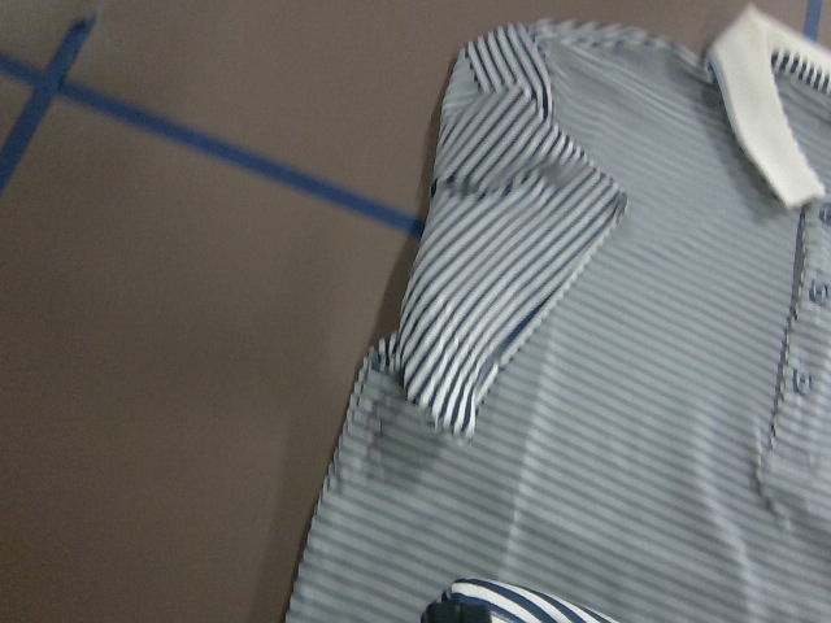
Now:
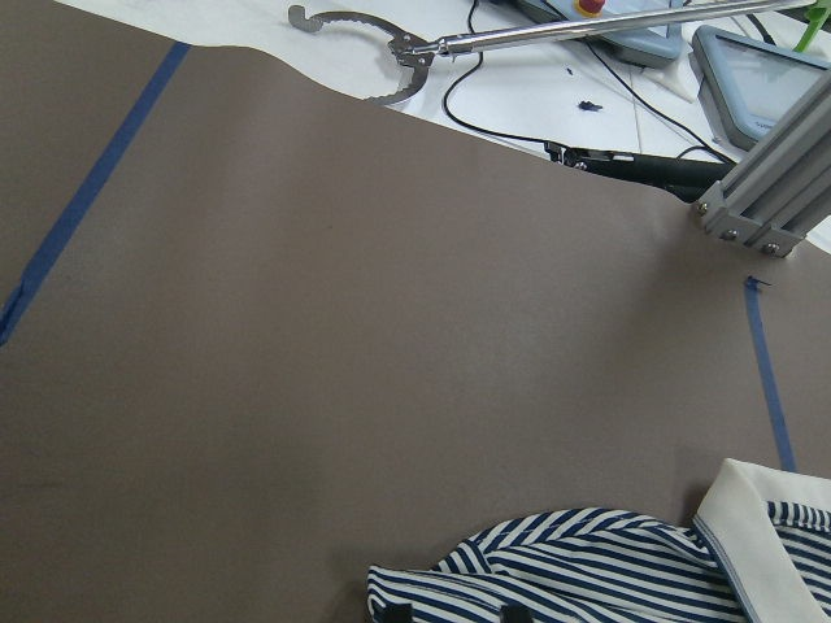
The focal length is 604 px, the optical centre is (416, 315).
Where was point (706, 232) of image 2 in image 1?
out of view
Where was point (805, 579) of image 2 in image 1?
[784, 109]
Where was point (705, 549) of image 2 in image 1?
[707, 69]
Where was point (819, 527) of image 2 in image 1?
[817, 77]
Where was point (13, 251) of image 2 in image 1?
out of view
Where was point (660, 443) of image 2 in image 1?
out of view
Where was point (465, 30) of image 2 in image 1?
out of view
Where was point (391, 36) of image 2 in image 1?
out of view
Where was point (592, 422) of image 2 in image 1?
out of view
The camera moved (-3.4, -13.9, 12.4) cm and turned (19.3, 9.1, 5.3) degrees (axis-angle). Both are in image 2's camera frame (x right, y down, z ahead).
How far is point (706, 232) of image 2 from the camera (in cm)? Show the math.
Match in image 1: out of view, so can't triangulate
Depth ≈ 42.2 cm
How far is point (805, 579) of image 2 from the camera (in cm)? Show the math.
Match in image 1: (784, 109)
Lens distortion: small
Corrected for the turn = (784, 109) rotated by (-19.3, -9.1, -5.3) degrees = (637, 303)
Parallax in y = 303 - 579 = -276 px
Pixels from centre = 303 - 315 = -12 px
Depth = (focal length · move down - pixels from centre · move ahead) / parallax = (604 · (-13.9) - (-12) · 12.4) / (-276) = (-8395.6 - (-148.8)) / (-276) = -8246.8 / (-276) = 29.9 cm
